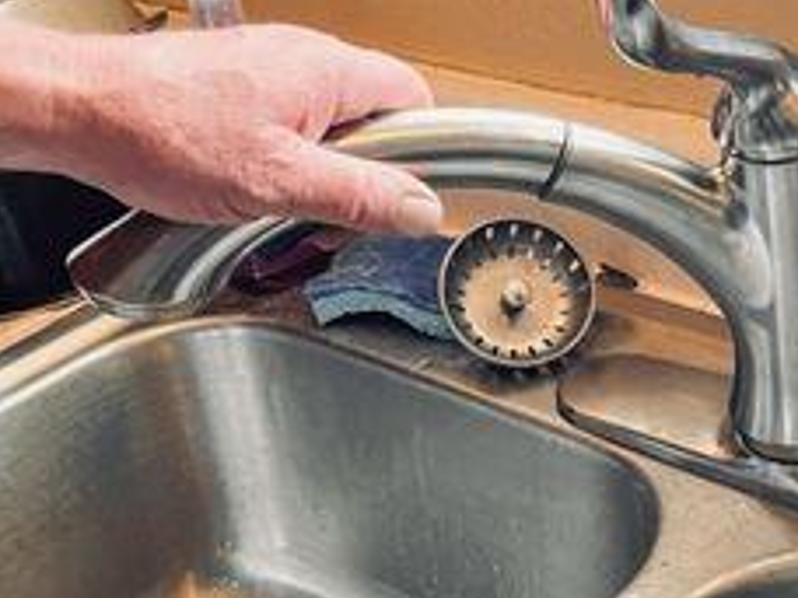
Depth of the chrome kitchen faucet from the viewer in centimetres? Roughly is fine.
103 cm
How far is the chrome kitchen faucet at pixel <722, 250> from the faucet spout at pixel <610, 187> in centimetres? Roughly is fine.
5 cm
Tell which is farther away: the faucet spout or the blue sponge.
the blue sponge
